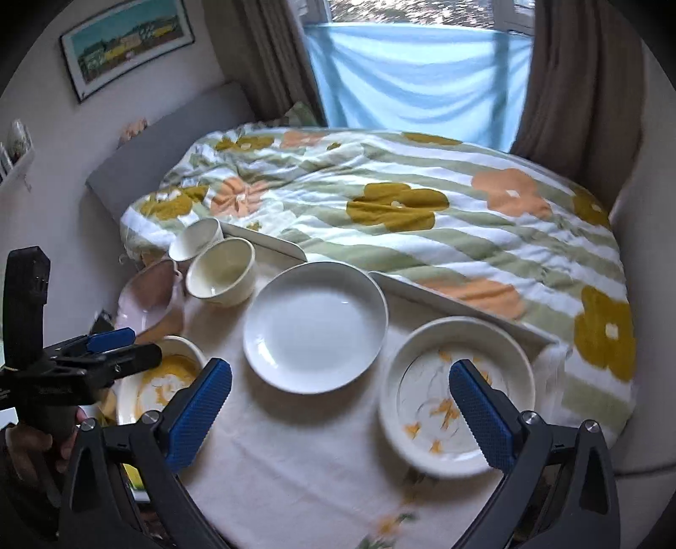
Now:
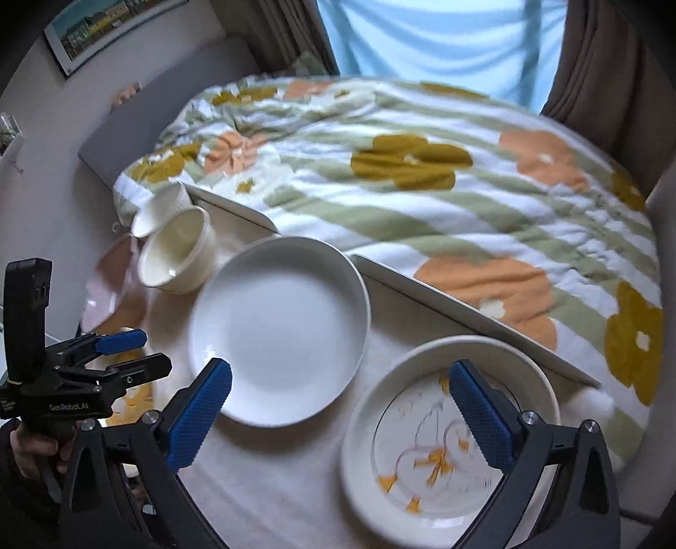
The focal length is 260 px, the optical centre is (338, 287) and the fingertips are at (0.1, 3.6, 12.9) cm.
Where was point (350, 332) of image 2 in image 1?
[372, 326]
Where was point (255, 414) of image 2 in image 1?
[303, 388]
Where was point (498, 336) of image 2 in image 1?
[476, 319]
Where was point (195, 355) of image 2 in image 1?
[250, 353]
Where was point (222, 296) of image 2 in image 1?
[266, 308]
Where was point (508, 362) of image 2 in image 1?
[487, 336]
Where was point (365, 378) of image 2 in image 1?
[385, 356]
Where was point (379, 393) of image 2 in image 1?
[396, 365]
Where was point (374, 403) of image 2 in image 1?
[394, 373]
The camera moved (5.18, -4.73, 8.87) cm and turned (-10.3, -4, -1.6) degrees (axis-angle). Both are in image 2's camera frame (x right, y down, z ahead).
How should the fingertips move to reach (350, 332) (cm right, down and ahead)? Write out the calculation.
Same point in image 1: (372, 326)
Lens distortion: small
Without the rotation = (372, 326) rotated by (10.3, 4, 1.6) degrees = (390, 280)
Shift in y = 280 - 332 = -52 px
Pixels from centre = 280 - 287 = -7 px
Depth = (focal length × move down - pixels from centre × move ahead) / shift = (260 × (-4.73) - (-7) × 8.87) / (-52) = (-1229.8 - (-62.09)) / (-52) = -1167.71 / (-52) = 22.5 cm
Right of the camera = (x - centre x) × depth / focal length = (350 - 338) × 22.5 / 260 = 1.0 cm
Down from the camera = (y - centre y) × depth / focal length = (332 - 287) × 22.5 / 260 = 3.9 cm
From the fingertips = (right, down, depth) - fingertips = (1.0, 3.9, 22.5) - (0.1, 3.6, 12.9) = (0.9, 0.3, 9.6) cm
Between the fingers? no
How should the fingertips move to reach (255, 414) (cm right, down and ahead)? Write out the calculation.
Same point in image 1: (303, 388)
Lens distortion: too large to triangulate
Depth by eye ≈ 20.1 cm
Right of the camera ≈ -7.2 cm
Down from the camera ≈ 11.2 cm
From the fingertips = (right, down, depth) - fingertips = (-7.2, 11.2, 20.1) - (0.1, 3.6, 12.9) = (-7.3, 7.6, 7.2) cm
Between the fingers? no
